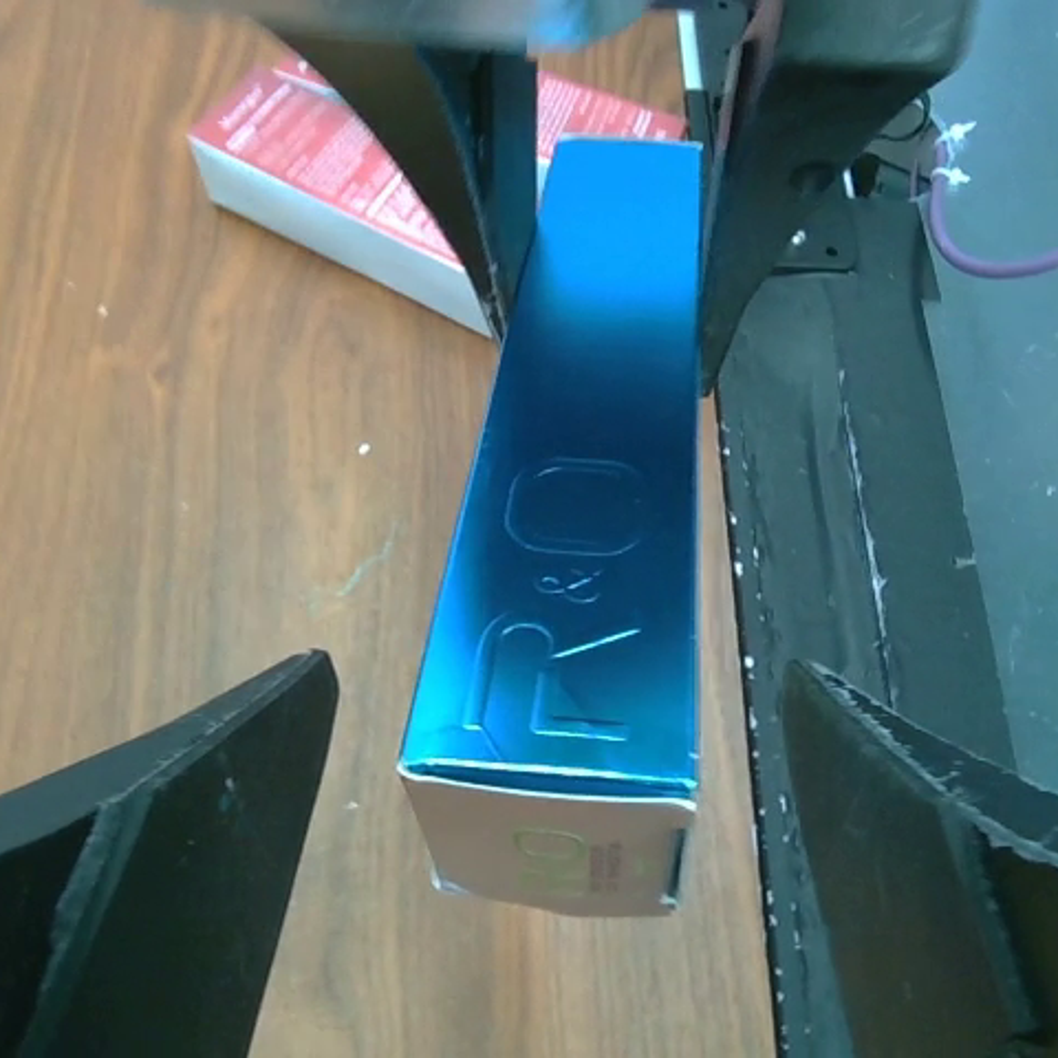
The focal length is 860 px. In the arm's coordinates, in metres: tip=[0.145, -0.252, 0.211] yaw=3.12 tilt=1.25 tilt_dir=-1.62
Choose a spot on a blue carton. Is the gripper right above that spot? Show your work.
Blue carton: at (547, 770)
Spot straight below the gripper: (555, 678)
Gap right in the image ≈ -0.002 m
Gap up in the image ≈ -0.020 m
Image right, in the arm's axes = (cos(yaw), sin(yaw)) = (cos(3.12), sin(3.12)) = (-1.000, 0.022)
Image up, in the arm's axes = (-sin(yaw), cos(yaw)) = (-0.022, -1.000)
Move = gap right * image right + gap up * image up = -0.002 * (-1.000, 0.022) + (-0.020) * (-0.022, -1.000) = (0.002, 0.020) m
Goal = tip + move = (0.145, -0.252) + (0.002, 0.020) = (0.147, -0.232) m
Distance to move = sqrt(0.002^2 + 0.020^2) = 0.02010 m
Lined up (within 0.02 m)? 0.02010 >= 0.02, so no
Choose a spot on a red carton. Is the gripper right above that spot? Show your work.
Red carton: at (287, 159)
Spot straight below the gripper: (555, 678)
Gap right in the image ≈ -0.120 m
Gap up in the image ≈ 0.271 m
Image right, in the arm's axes = (cos(yaw), sin(yaw)) = (cos(3.12), sin(3.12)) = (-1.000, 0.022)
Image up, in the arm's axes = (-sin(yaw), cos(yaw)) = (-0.022, -1.000)
Move = gap right * image right + gap up * image up = -0.120 * (-1.000, 0.022) + 0.271 * (-0.022, -1.000) = (0.114, -0.274) m
Goal = tip + move = (0.145, -0.252) + (0.114, -0.274) = (0.259, -0.526) m
Distance to move = sqrt(0.114^2 + (-0.274)^2) = 0.297 m
Lined up (within 0.02 m)? 0.297 >= 0.02, so no
